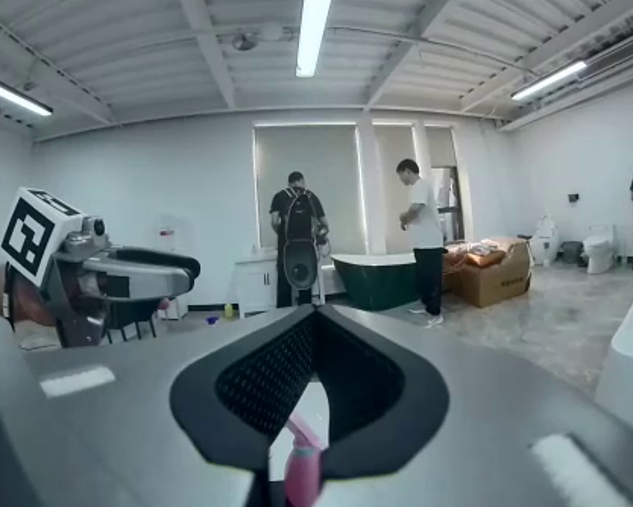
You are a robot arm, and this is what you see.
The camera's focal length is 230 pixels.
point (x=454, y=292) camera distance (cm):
262.2
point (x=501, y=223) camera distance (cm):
347.6
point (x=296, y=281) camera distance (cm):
217.1
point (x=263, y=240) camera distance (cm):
312.4
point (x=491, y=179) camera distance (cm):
335.2
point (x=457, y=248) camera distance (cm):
250.9
